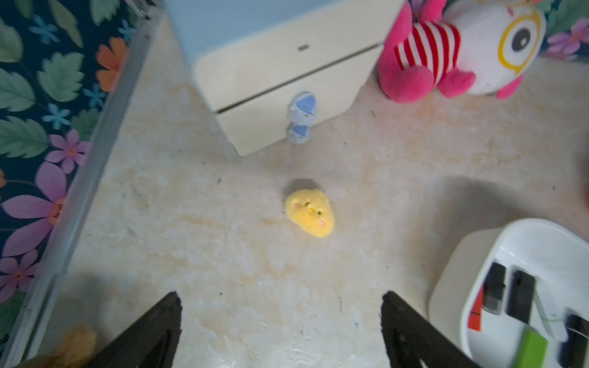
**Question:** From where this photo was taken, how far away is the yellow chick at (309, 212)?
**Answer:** ~246 mm

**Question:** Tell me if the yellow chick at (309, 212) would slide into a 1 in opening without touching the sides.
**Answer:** no

